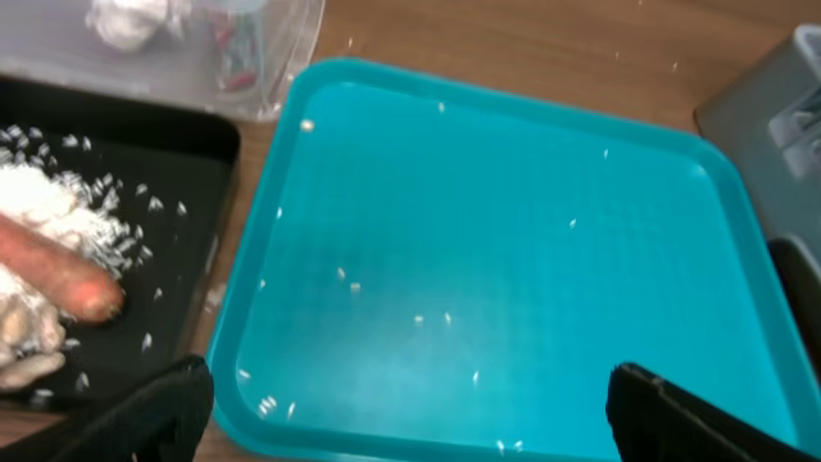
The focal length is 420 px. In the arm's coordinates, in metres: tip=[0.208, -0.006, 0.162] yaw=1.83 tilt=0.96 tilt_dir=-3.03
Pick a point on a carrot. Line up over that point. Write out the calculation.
Carrot: at (64, 276)
Where the gripper would land: (350, 424)
Gap right in the picture ≈ -0.160 m
Gap up in the picture ≈ 0.067 m
Picture right, in the arm's axes = (cos(yaw), sin(yaw)) = (cos(1.83), sin(1.83)) = (-0.256, 0.967)
Picture up, in the arm's axes = (-sin(yaw), cos(yaw)) = (-0.967, -0.256)
Move = gap right × picture right + gap up × picture up = -0.160 × (-0.256, 0.967) + 0.067 × (-0.967, -0.256) = (-0.024, -0.172) m
Target = tip + move = (0.208, -0.006) + (-0.024, -0.172) = (0.184, -0.178) m
Length of the move = √((-0.024)² + (-0.172)²) = 0.174 m
Lined up before moving (within 0.02 m)? 0.174 ≥ 0.02, so no
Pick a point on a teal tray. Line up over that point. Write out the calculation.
Teal tray: at (503, 241)
Where the gripper would land: (350, 424)
Gap right in the picture ≈ 0.106 m
Gap up in the picture ≈ 0.128 m
Picture right, in the arm's axes = (cos(yaw), sin(yaw)) = (cos(1.83), sin(1.83)) = (-0.256, 0.967)
Picture up, in the arm's axes = (-sin(yaw), cos(yaw)) = (-0.967, -0.256)
Move = gap right × picture right + gap up × picture up = 0.106 × (-0.256, 0.967) + 0.128 × (-0.967, -0.256) = (-0.151, 0.070) m
Target = tip + move = (0.208, -0.006) + (-0.151, 0.070) = (0.057, 0.064) m
Length of the move = √((-0.151)² + 0.070²) = 0.166 m
Lined up before moving (within 0.02 m)? 0.166 ≥ 0.02, so no
